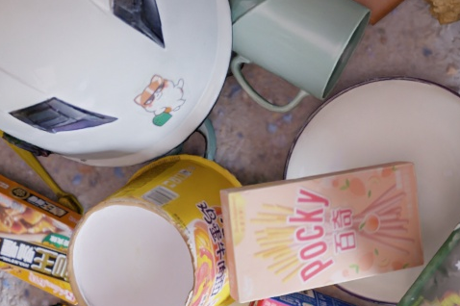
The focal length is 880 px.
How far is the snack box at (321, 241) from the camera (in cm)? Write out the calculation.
Endpoints: (225, 247), (419, 218)
True span ≈ 15.3 cm
Span in pixels = √((419 - 225)² + (247 - 218)²) = 196 px
Distance = focal length × true span / span in pixels = 880 × 15.3 / 196 = 68.7 cm
